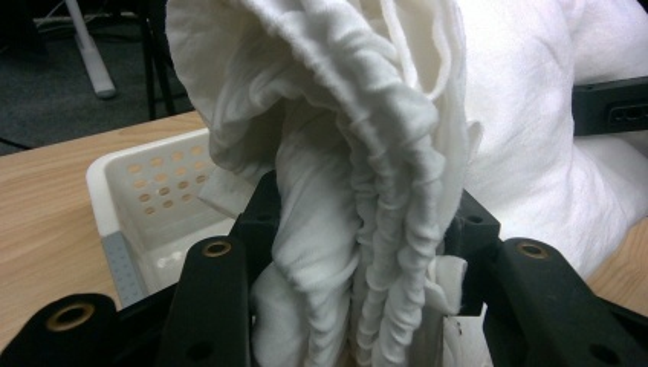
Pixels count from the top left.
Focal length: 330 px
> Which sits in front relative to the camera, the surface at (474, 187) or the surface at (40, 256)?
The surface at (474, 187).
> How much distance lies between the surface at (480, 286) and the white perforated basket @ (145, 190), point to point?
249 millimetres.
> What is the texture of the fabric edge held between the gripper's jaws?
It is gathered and ruffled, with lots of bunched-up puckers.
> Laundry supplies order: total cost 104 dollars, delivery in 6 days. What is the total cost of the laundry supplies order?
104 dollars
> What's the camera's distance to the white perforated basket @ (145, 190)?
255 millimetres.
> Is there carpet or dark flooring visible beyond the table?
Yes, in the upper left.
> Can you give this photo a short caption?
Black gripper holding gathered white fabric
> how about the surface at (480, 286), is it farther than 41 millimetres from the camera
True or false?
True.
